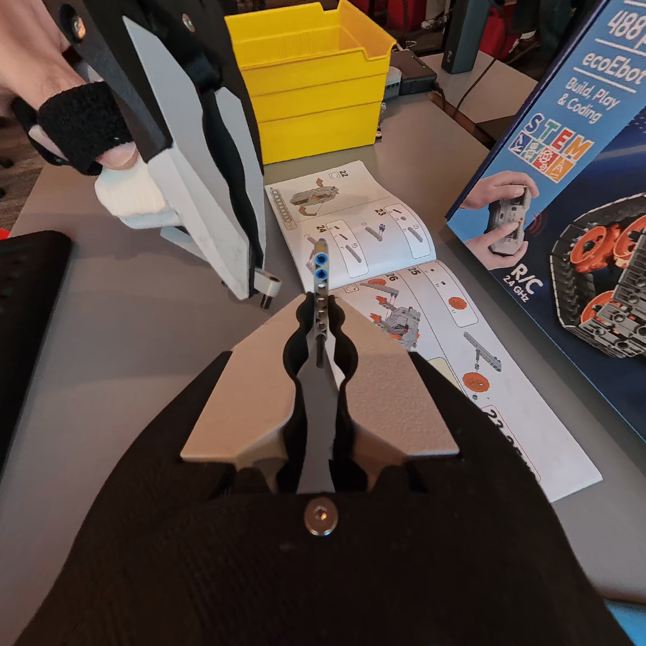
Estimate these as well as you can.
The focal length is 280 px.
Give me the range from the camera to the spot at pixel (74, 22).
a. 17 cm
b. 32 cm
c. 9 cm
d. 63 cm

c.

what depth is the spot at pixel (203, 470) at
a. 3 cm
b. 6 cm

b.

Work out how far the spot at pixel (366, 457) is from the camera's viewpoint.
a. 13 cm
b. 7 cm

b.

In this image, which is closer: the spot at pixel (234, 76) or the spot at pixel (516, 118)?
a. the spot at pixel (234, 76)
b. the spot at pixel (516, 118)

a.

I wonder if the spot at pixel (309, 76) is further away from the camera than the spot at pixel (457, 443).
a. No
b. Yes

b.

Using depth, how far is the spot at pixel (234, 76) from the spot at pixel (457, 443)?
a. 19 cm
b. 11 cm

a.

